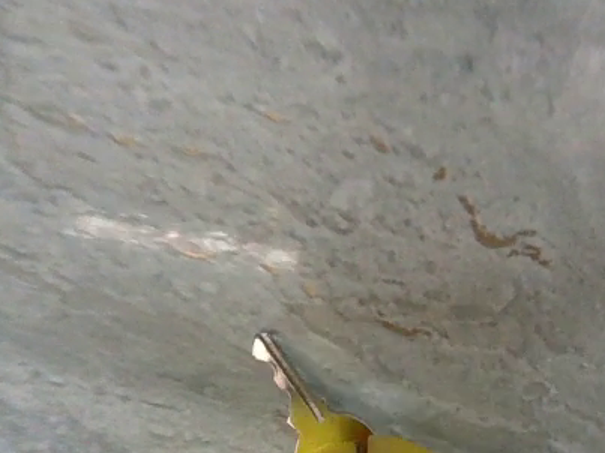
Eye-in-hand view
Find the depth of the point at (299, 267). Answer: 9.2 centimetres.
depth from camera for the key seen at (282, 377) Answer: 10.0 centimetres.
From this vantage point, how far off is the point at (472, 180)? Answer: 8.1 centimetres.
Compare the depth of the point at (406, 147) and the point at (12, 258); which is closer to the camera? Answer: The point at (406, 147).
